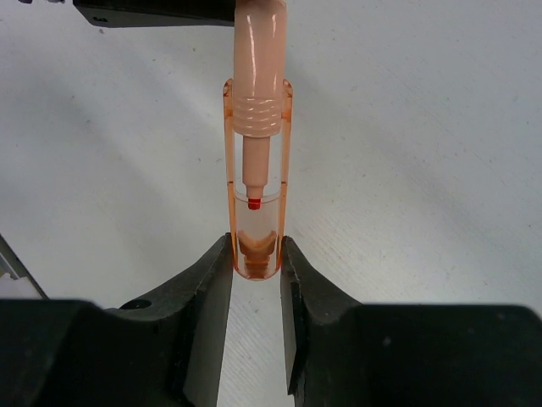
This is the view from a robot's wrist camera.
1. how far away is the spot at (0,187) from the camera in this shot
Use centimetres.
~32.7 cm
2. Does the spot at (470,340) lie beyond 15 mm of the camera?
yes
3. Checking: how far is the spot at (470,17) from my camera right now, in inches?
~13.3 in
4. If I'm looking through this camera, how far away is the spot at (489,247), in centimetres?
~29.6 cm
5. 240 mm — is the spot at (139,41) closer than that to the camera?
no
